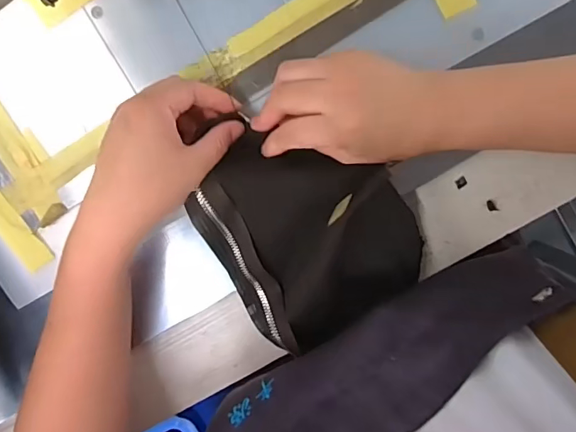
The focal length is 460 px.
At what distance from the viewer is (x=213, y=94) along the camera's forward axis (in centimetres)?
32.2

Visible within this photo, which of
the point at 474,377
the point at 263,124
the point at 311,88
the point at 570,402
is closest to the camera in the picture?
the point at 570,402

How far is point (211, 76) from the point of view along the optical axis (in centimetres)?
34.2

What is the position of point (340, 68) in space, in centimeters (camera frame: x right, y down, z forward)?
(3.3, -9.2, 28.9)

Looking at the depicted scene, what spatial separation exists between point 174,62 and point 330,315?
0.220 m

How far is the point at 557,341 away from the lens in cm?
23.9

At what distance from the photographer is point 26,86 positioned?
1.162 feet

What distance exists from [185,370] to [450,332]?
0.738 feet

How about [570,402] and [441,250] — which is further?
[441,250]

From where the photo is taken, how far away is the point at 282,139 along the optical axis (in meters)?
0.301

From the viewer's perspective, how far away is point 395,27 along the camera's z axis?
1.103 ft

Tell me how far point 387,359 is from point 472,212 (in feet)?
0.482

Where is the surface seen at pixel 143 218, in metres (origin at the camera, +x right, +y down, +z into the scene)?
(-0.089, 0.002, 0.284)

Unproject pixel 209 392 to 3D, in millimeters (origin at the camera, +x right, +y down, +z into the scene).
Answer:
(-66, 150, 391)

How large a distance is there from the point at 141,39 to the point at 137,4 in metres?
0.025

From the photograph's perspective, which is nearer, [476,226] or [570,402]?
[570,402]

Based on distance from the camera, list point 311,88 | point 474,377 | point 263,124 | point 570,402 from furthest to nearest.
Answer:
1. point 263,124
2. point 311,88
3. point 474,377
4. point 570,402

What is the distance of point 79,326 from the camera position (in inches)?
11.39

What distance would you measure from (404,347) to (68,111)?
0.299m

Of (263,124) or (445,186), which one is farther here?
(445,186)

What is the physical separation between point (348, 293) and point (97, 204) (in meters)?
0.180

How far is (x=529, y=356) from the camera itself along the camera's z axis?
24.2 cm

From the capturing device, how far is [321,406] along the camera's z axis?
276 mm
